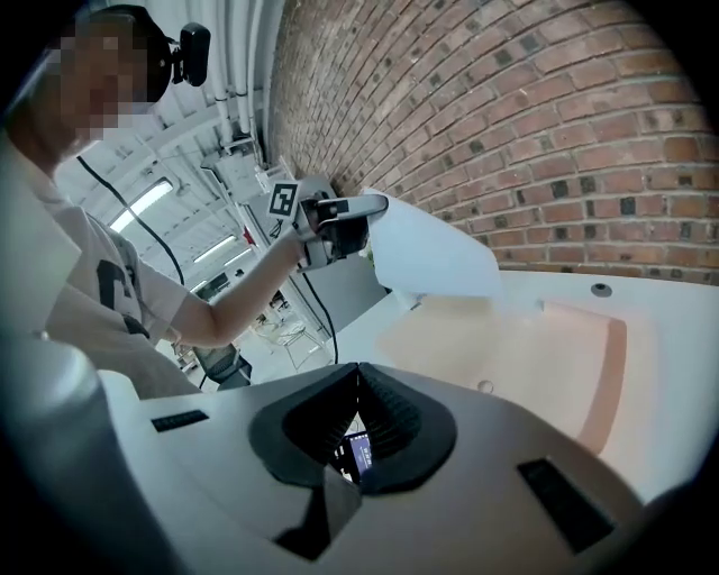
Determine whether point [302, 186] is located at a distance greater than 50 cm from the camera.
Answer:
no
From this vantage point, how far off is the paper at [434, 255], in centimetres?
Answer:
approximately 25.2 cm
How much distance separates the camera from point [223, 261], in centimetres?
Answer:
approximately 383.0 cm
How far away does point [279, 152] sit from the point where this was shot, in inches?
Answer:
approximately 58.0 in
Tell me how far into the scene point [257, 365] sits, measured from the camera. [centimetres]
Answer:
approximately 256.4 cm
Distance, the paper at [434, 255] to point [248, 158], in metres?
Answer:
approximately 2.628 m
